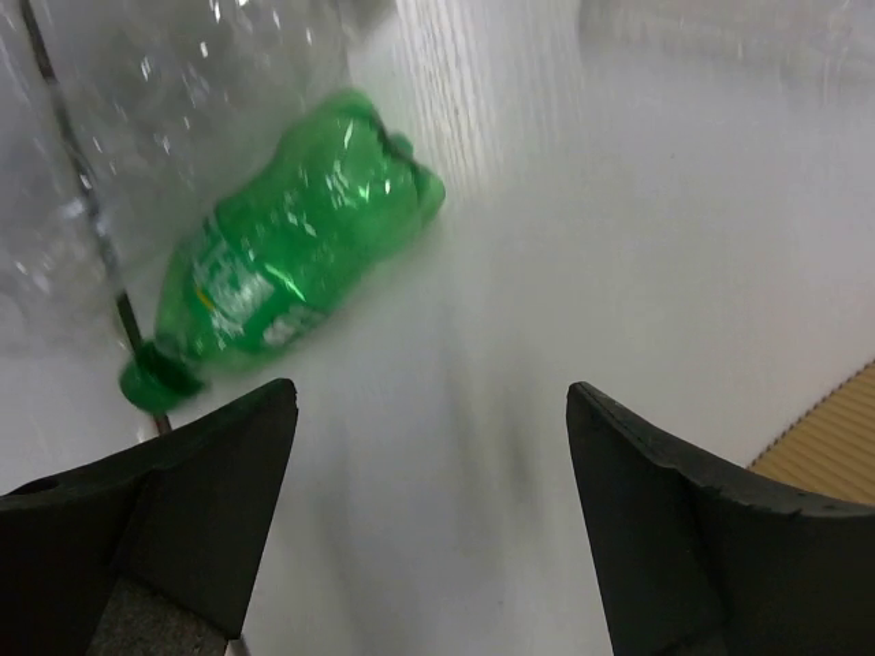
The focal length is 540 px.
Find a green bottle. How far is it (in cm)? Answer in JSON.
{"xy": [342, 197], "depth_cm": 18.5}
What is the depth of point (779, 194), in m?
0.248
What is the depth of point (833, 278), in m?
0.256
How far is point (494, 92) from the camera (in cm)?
23.5
